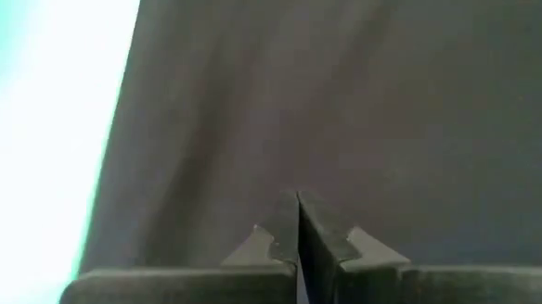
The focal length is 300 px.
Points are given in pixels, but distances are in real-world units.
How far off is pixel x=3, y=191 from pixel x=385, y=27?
The distance is about 229 millimeters.
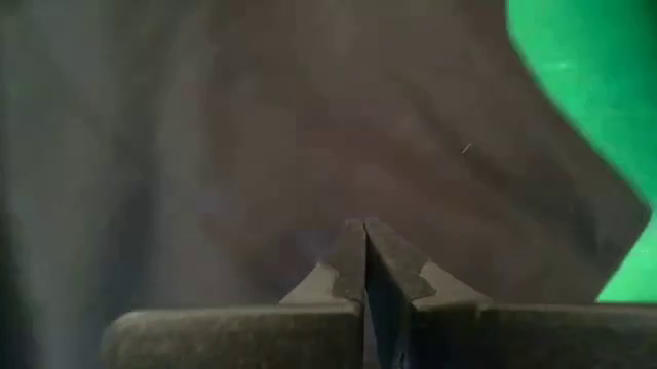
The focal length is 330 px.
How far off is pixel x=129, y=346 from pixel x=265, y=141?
The distance is about 126 millimeters.
